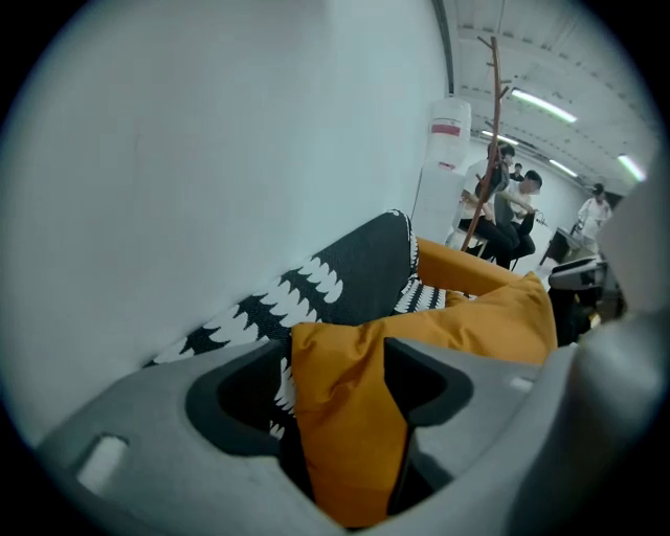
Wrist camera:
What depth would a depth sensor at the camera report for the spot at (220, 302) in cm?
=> The camera sees the spot at (220, 302) at a depth of 14.6 cm.
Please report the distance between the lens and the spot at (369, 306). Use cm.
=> Seen from the camera, the spot at (369, 306) lies at a depth of 29.8 cm.
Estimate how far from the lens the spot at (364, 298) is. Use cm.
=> The image puts the spot at (364, 298) at a depth of 28.6 cm.
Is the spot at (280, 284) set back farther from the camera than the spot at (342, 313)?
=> no
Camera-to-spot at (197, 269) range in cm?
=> The spot at (197, 269) is at a depth of 11.7 cm.
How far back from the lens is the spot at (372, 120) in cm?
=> The estimated depth of the spot at (372, 120) from the camera is 24.9 cm.
